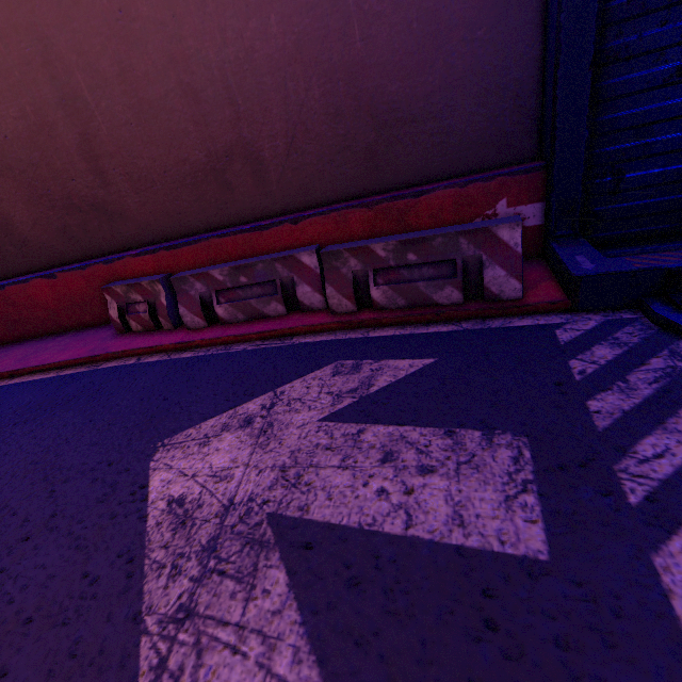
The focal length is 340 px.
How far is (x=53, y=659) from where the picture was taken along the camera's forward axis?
1859 mm

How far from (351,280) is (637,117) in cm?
390

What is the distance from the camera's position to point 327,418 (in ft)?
10.3

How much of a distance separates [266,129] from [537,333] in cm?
520

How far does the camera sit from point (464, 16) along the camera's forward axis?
4.46 m

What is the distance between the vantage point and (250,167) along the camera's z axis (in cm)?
600

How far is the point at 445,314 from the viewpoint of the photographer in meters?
4.22

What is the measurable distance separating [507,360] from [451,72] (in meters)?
4.22

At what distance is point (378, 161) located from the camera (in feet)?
18.2

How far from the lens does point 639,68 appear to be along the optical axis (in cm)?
386

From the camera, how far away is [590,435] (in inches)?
92.4

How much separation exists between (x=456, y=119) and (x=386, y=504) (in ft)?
17.5

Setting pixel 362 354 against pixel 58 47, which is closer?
pixel 362 354

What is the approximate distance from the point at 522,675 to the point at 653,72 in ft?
18.8

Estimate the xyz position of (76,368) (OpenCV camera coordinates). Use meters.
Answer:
(-4.47, 0.46, 5.76)

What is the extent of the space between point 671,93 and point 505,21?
7.06 ft

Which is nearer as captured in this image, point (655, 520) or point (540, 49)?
point (655, 520)

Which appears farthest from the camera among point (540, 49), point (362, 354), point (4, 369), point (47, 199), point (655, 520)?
point (47, 199)

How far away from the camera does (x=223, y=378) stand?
167 inches

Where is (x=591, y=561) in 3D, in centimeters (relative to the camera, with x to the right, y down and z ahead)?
(125, 110, 170)

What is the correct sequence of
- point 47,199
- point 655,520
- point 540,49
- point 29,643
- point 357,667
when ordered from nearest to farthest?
1. point 357,667
2. point 655,520
3. point 29,643
4. point 540,49
5. point 47,199

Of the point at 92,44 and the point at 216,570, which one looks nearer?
the point at 216,570

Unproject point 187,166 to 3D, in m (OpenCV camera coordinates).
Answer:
(-2.79, -3.16, 6.18)
